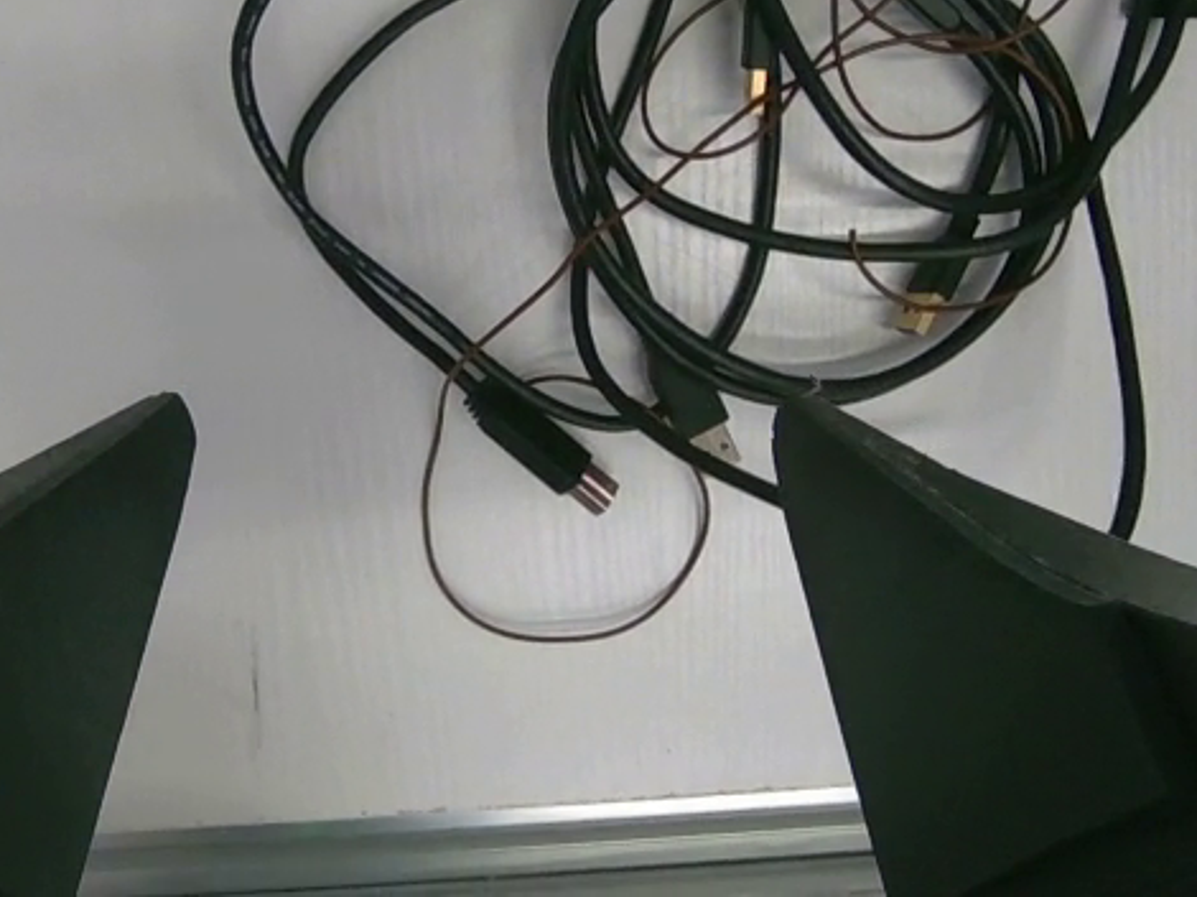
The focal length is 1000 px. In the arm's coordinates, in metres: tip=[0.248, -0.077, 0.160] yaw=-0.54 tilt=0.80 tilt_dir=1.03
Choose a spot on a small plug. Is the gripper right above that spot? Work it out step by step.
Small plug: pixel (520, 431)
Spot straight below the gripper: (463, 328)
Gap right in the image ≈ 0.017 m
Gap up in the image ≈ -0.031 m
Image right, in the arm's axes = (cos(yaw), sin(yaw)) = (cos(-0.54), sin(-0.54)) = (0.858, -0.514)
Image up, in the arm's axes = (-sin(yaw), cos(yaw)) = (0.514, 0.858)
Move = gap right × image right + gap up × image up = 0.017 × (0.858, -0.514) + (-0.031) × (0.514, 0.858) = (-0.001, -0.035) m
New position = tip + move = (0.248, -0.077) + (-0.001, -0.035) = (0.247, -0.112) m
Length of the move = √((-0.001)² + (-0.035)²) = 0.035 m
Lined up (within 0.02 m)? 0.035 ≥ 0.02, so no
